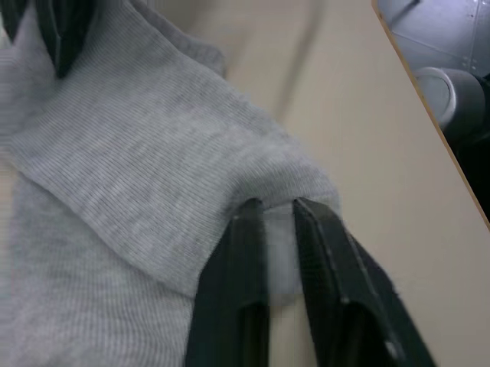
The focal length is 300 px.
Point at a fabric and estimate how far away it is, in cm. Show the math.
Pixel: (138, 152)
Edges: (17, 183), (330, 183)
Size in pixels = 330 - 17 = 313 px
Physical size ≈ 10.8 cm
Depth = focal length × physical size / size in pixels = 300 × 10.8 / 313 = 10.4 cm
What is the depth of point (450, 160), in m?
0.138
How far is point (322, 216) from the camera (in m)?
0.077
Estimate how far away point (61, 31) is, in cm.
10.9
